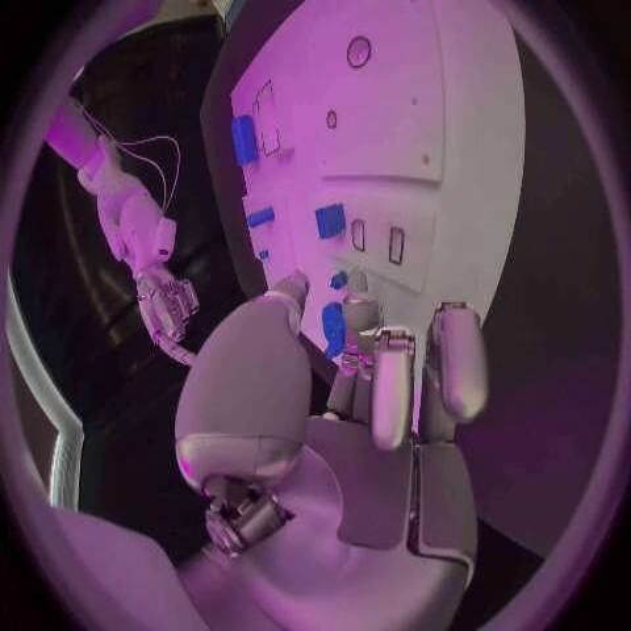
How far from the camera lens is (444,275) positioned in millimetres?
111

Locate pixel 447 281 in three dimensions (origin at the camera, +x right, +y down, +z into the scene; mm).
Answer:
(96, -20, 111)

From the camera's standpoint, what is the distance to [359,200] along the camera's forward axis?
5.43 inches

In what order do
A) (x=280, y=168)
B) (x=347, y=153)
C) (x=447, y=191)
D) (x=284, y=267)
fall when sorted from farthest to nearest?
(x=284, y=267) > (x=280, y=168) > (x=347, y=153) > (x=447, y=191)

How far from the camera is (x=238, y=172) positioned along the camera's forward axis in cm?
30.2

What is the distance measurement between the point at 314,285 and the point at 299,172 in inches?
4.92

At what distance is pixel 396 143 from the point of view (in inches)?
3.65

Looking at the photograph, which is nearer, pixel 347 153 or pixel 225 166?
pixel 347 153

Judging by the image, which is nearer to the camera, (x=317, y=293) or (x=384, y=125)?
(x=384, y=125)

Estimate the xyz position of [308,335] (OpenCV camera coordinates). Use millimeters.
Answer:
(-20, 32, 351)

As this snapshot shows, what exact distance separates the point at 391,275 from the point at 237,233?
0.460 metres

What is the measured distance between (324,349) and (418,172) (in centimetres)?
26.6

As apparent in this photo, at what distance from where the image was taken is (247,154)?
0.687 feet

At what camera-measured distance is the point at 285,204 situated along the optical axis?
0.217 metres

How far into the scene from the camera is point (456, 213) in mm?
88

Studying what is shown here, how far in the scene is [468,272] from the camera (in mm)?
96

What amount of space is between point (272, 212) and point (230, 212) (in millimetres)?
288

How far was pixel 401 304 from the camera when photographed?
0.154 meters

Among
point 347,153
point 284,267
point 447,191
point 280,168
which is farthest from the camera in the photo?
point 284,267

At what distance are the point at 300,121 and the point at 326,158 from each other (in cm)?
5.3

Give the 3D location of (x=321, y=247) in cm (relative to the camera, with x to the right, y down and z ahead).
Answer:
(0.4, -6.5, 20.8)

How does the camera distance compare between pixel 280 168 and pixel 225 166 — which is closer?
pixel 280 168

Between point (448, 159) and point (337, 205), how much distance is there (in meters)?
0.096
